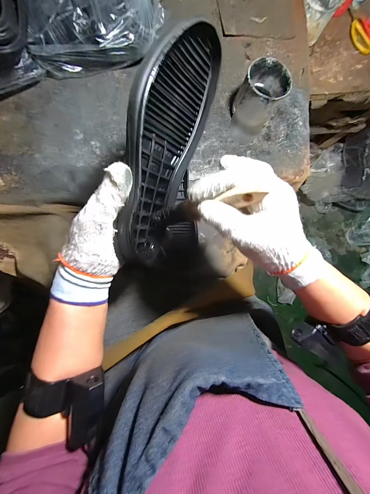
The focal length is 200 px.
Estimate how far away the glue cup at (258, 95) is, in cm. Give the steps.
Edges: (280, 62), (238, 126)
Actual span ≈ 16.0 cm
Apparent span = √((280 - 238)² + (126 - 62)²) = 77 px
Depth = focal length · actual span / apparent span = 200 · 16.0 / 77 = 41.6 cm
